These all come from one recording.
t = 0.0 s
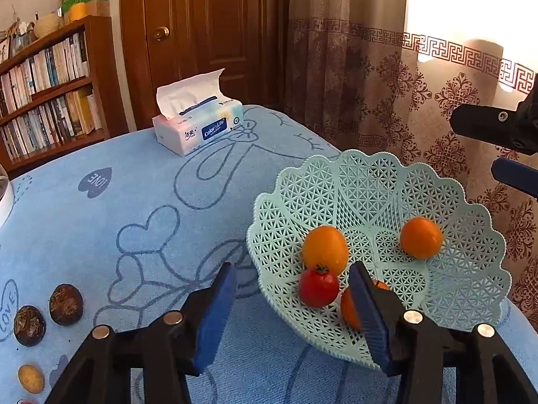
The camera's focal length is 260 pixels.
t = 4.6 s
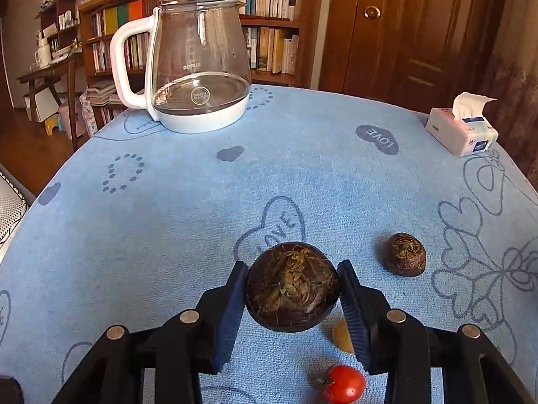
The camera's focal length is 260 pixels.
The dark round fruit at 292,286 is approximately 42 mm in width.
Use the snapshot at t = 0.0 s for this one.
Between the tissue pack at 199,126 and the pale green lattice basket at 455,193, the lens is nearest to the pale green lattice basket.
